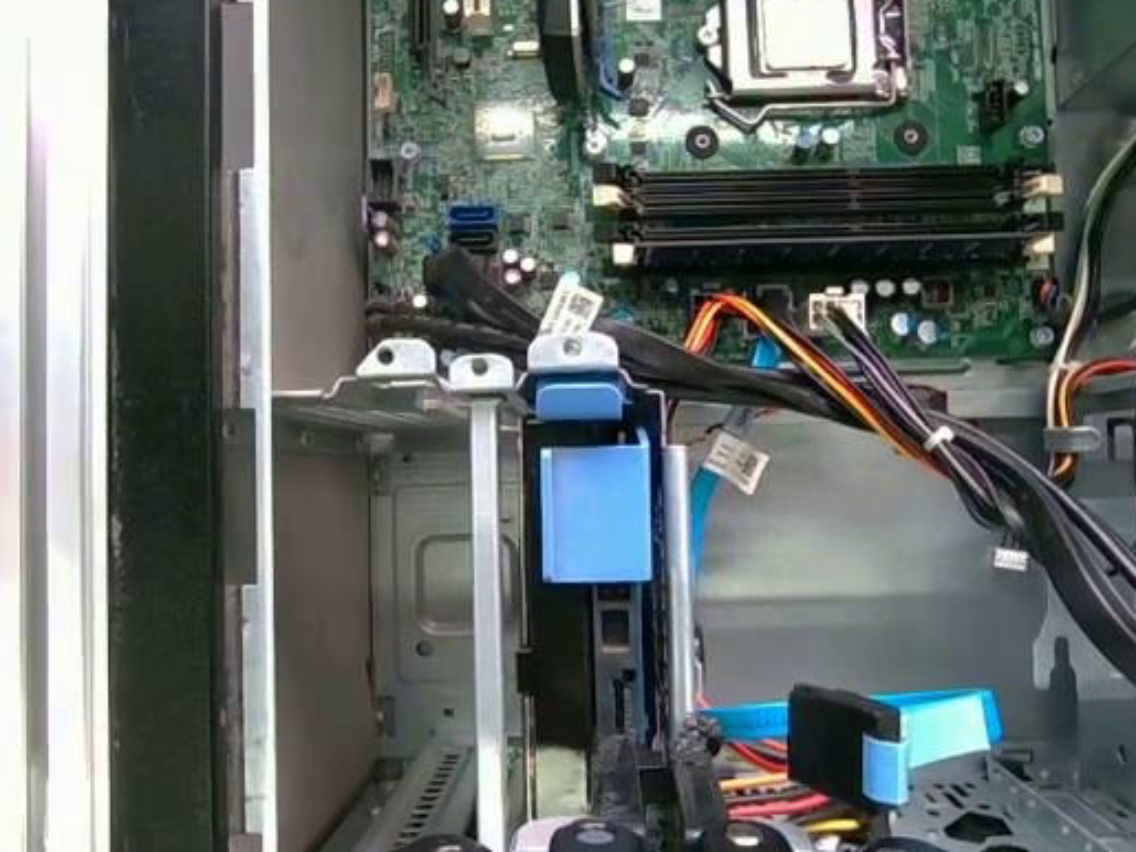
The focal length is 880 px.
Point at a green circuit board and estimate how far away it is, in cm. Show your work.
Location: (462, 129)
Endpoints: (369, 129), (1048, 129)
Span in pixels = 1048 − 369 = 679 px
Real span ≈ 24.3 cm
Depth = focal length × real span ÷ span in pixels = 880 × 24.3 ÷ 679 = 31.5 cm
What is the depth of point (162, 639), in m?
0.15
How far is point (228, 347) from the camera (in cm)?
15.6
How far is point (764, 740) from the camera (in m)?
0.21
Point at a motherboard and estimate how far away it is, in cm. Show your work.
Location: (669, 100)
Endpoints: (367, 129), (1048, 129)
Span in pixels = 1048 − 367 = 681 px
Real span ≈ 24.4 cm
Depth = focal length × real span ÷ span in pixels = 880 × 24.4 ÷ 681 = 31.5 cm
